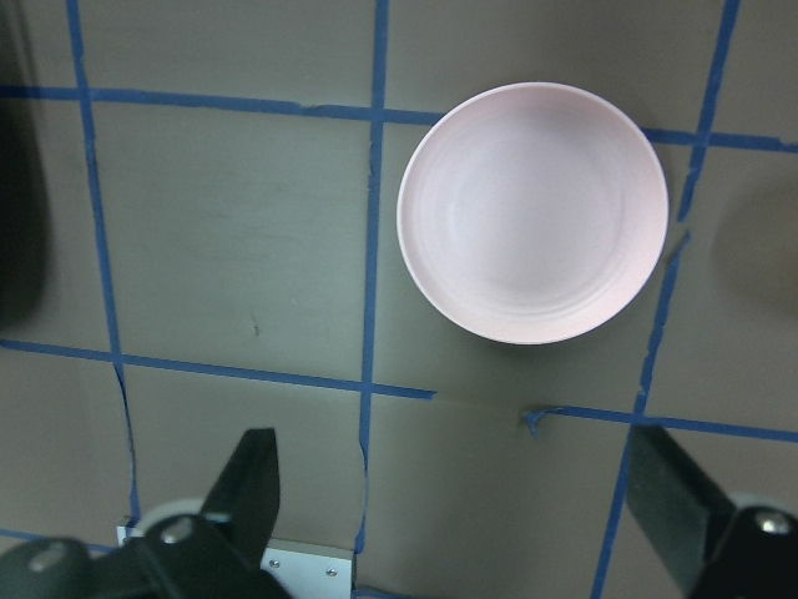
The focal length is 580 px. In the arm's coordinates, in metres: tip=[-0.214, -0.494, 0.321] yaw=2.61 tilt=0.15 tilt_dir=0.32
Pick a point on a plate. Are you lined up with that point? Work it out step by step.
Plate: pixel (533, 206)
Going straight down, the gripper lands at: (472, 220)
Gap right in the picture ≈ 0.047 m
Gap up in the picture ≈ 0.011 m
Picture right, in the arm's axes = (cos(yaw), sin(yaw)) = (cos(2.61), sin(2.61)) = (-0.862, 0.507)
Picture up, in the arm's axes = (-sin(yaw), cos(yaw)) = (-0.507, -0.862)
Move = gap right × picture right + gap up × picture up = 0.047 × (-0.862, 0.507) + 0.011 × (-0.507, -0.862) = (-0.046, 0.014) m
Goal = tip + move = (-0.214, -0.494) + (-0.046, 0.014) = (-0.260, -0.480) m
Length of the move = √((-0.046)² + 0.014²) = 0.048 m
Lined up (within 0.02 m)? 0.048 ≥ 0.02, so no
